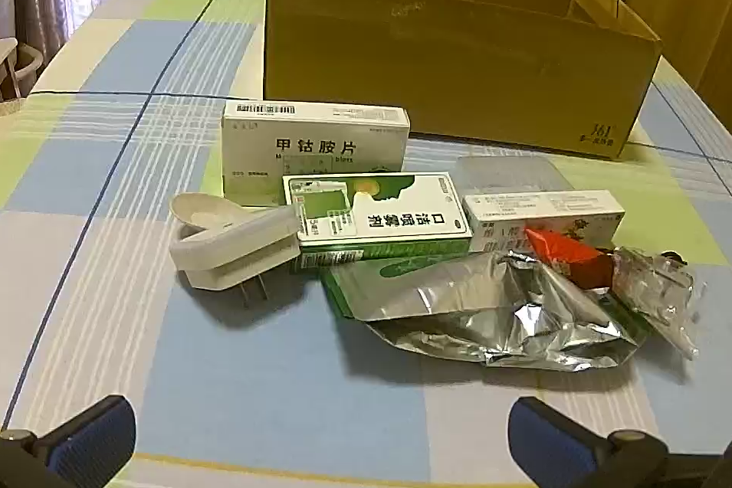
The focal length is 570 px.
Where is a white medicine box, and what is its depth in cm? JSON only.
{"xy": [316, 148], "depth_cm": 37.1}
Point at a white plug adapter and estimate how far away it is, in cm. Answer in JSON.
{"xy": [235, 251], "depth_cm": 29.6}
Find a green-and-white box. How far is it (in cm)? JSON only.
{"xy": [373, 221], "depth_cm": 35.1}
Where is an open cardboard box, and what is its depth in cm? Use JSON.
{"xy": [450, 71], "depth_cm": 43.6}
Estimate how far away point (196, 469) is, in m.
0.260
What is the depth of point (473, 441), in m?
0.283
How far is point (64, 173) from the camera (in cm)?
41.3
